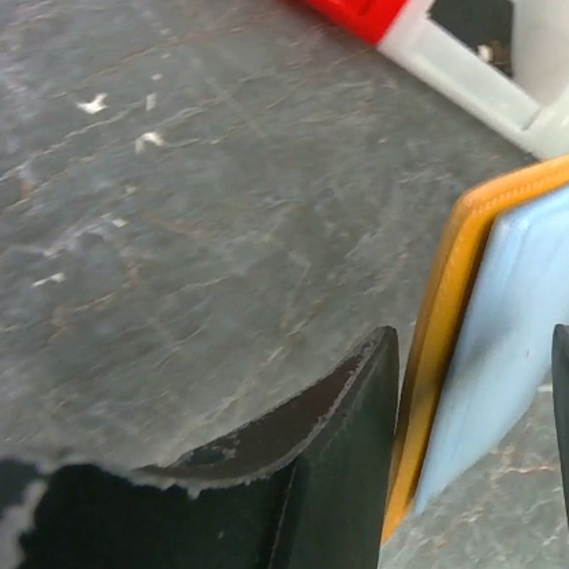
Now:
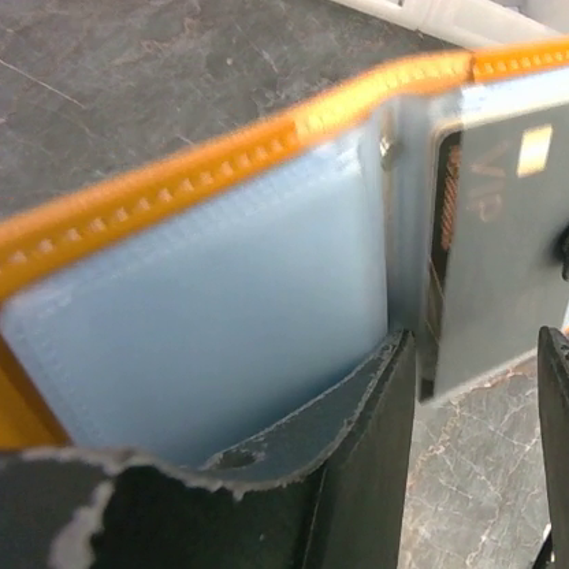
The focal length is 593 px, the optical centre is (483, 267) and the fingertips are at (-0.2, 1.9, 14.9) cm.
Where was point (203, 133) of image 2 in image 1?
[350, 188]
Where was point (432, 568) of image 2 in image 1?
out of view
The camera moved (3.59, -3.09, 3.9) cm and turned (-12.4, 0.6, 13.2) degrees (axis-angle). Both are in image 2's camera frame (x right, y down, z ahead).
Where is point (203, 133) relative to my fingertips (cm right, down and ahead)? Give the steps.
Match in image 1: (350, 188)
Lens distortion: small
With the camera's turn undone = (350, 188) rotated by (12.4, -0.6, -13.2) degrees = (306, 88)
Parallax in x = 306 - 203 = 103 px
Pixels from centre = 306 - 483 = -177 px
Depth = (focal length · move right - pixels from centre · move ahead) / parallax = (593 · 3.59 - (-177) · 3.9) / 103 = (2128.87 - (-690.3)) / 103 = 2819.17 / 103 = 27.4 cm
Right of the camera = (x - centre x) · depth / focal length = (203 - 483) · 27.4 / 593 = -12.9 cm
Down from the camera = (y - centre y) · depth / focal length = (133 - 267) · 27.4 / 593 = -6.2 cm
From the fingertips = (right, down, depth) - fingertips = (-12.9, -6.2, 27.4) - (-0.2, 1.9, 14.9) = (-12.7, -8.1, 12.5) cm
Is that point where the fingertips would close? no
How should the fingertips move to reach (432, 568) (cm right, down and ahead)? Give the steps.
Match in image 1: out of view, so can't triangulate
Estimated depth ≈ 29.1 cm
Right of the camera = (x - centre x) · depth / focal length = (432 - 483) · 29.1 / 593 = -2.5 cm
Down from the camera = (y - centre y) · depth / focal length = (568 - 267) · 29.1 / 593 = 14.8 cm
From the fingertips = (right, down, depth) - fingertips = (-2.5, 14.8, 29.1) - (-0.2, 1.9, 14.9) = (-2.3, 12.9, 14.2) cm
Is that point where the fingertips would close? no
